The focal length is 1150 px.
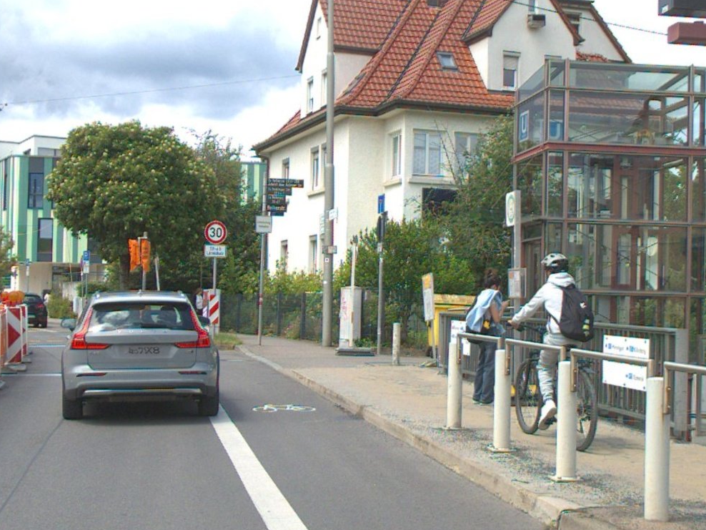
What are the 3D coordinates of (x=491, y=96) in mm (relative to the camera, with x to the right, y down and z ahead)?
(4692, -5436, 39482)

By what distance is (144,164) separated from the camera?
1574 inches

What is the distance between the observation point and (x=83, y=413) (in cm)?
1312

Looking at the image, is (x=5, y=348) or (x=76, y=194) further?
(x=76, y=194)

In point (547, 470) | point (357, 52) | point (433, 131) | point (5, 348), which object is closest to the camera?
point (547, 470)

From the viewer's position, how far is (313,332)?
32841mm

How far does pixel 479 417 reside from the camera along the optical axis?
12.2m

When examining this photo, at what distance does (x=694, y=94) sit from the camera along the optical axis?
2040cm

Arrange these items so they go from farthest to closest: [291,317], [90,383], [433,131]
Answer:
[433,131], [291,317], [90,383]

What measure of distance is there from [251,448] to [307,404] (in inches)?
161

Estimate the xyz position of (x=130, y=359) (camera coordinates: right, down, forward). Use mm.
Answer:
(-2440, 981, 12533)

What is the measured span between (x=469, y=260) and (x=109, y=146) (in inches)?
647

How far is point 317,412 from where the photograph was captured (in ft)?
45.7

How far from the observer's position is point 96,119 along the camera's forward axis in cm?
4209

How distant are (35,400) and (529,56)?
2840 cm

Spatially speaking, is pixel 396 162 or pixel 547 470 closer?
pixel 547 470

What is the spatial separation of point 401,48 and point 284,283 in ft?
32.4

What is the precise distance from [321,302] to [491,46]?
1147 centimetres

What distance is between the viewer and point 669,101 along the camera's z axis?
72.9ft

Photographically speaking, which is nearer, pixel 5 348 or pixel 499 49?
pixel 5 348

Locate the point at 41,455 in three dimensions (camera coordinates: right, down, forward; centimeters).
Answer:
(-285, 166, 1041)

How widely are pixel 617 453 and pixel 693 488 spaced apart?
5.22 feet

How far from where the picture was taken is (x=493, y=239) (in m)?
28.4
